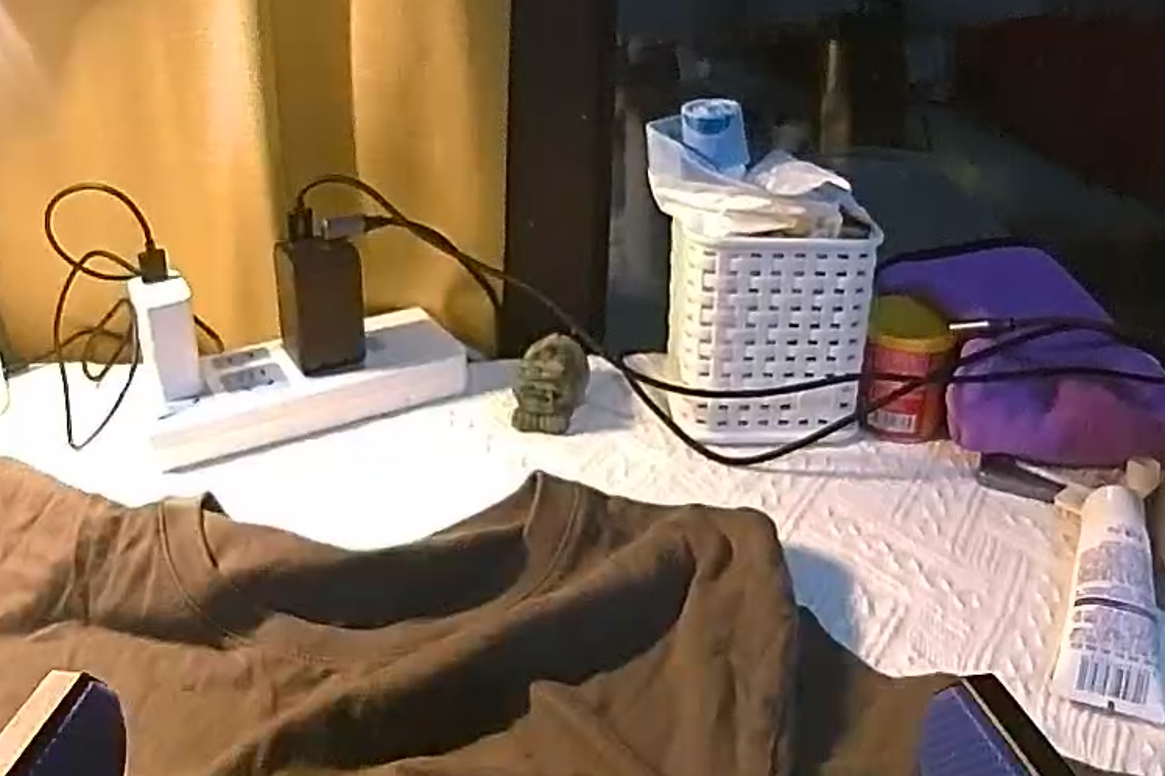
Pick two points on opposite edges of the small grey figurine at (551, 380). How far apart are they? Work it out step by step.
Physical size ~ 5.3 cm
Opposite edges: (545, 431), (557, 336)
Apparent size = sqrt((557 - 545)**2 + (431 - 336)**2) = 96 px
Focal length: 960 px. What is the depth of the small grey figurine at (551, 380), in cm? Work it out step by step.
Depth = focal length * physical size / apparent size = 960 * 5.3 / 96 = 53.0 cm
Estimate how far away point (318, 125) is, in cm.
49.3
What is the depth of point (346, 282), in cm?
49.1
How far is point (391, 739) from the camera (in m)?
0.31
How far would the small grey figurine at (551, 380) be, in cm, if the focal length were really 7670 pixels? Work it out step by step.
Depth = focal length * physical size / apparent size = 7670 * 5.3 / 96 = 423.4 cm
